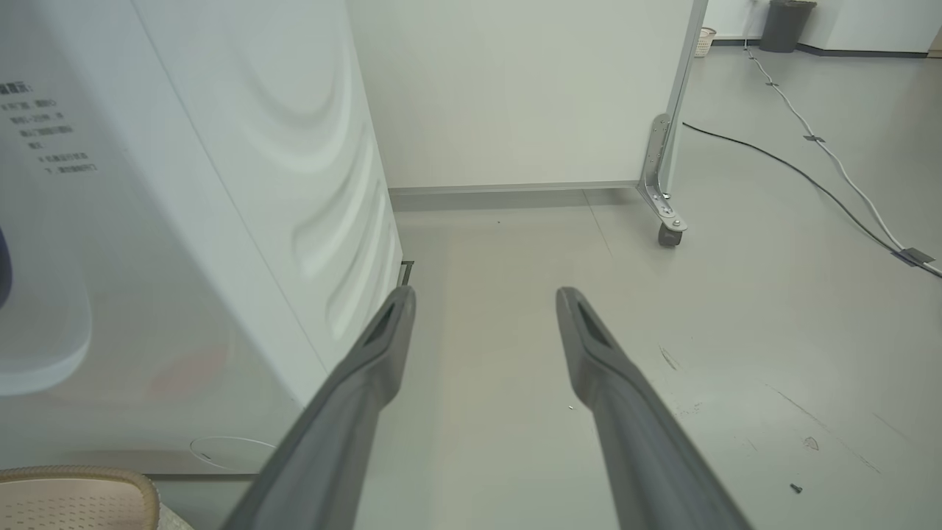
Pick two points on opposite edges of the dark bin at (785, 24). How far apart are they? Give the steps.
Real size ≈ 24.3 cm
Edges: (767, 20), (803, 29)
Apparent size = √((803 - 767)² + (29 - 20)²) = 37 px
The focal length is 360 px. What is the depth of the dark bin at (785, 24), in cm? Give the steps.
Depth = focal length × real size / apparent size = 360 × 24.3 / 37 = 236.4 cm
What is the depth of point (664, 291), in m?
0.700
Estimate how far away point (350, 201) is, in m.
0.497
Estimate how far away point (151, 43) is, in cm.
18.6
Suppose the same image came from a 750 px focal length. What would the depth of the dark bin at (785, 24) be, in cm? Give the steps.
Depth = focal length × real size / apparent size = 750 × 24.3 / 37 = 492.6 cm
